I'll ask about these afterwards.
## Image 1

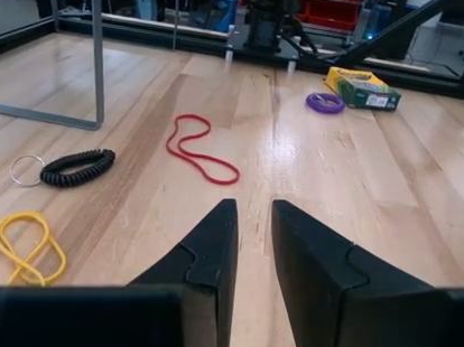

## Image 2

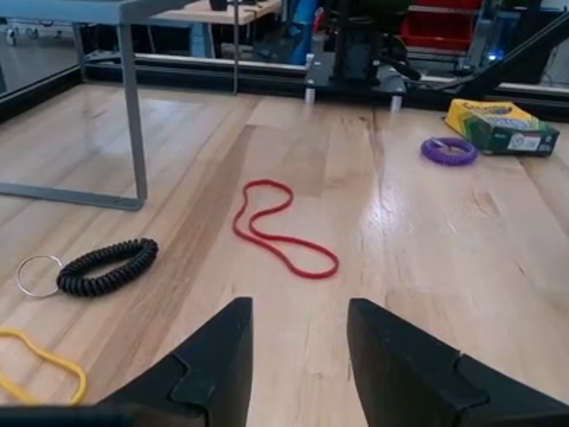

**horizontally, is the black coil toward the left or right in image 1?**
Left.

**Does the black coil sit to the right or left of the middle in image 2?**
Left.

